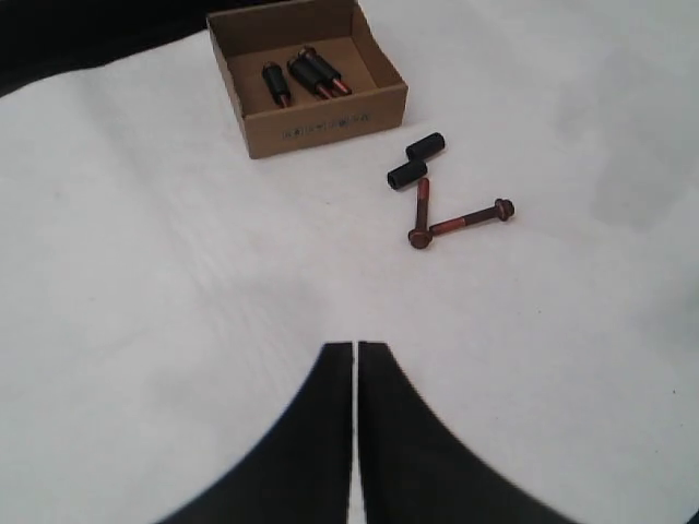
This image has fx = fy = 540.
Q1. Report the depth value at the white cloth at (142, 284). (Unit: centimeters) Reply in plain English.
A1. The distance between the lens and the white cloth at (142, 284) is 41.2 cm.

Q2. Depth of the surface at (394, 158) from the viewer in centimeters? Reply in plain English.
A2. Relative to the camera, the surface at (394, 158) sits at a depth of 49.0 cm.

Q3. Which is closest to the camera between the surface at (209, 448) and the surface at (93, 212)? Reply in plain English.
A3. Comparing the surface at (209, 448) and the surface at (93, 212), the smaller distance from the camera belongs to the surface at (209, 448).

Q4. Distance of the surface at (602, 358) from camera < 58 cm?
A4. yes

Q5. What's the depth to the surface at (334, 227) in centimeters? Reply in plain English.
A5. The surface at (334, 227) is at a depth of 44.8 cm.

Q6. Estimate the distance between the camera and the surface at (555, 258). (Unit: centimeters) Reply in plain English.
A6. In camera coordinates, the surface at (555, 258) has a depth of 44.1 cm.

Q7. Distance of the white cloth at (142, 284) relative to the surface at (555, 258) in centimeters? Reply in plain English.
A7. Measured point to point, the surface at (555, 258) and the white cloth at (142, 284) are 32.7 cm apart.

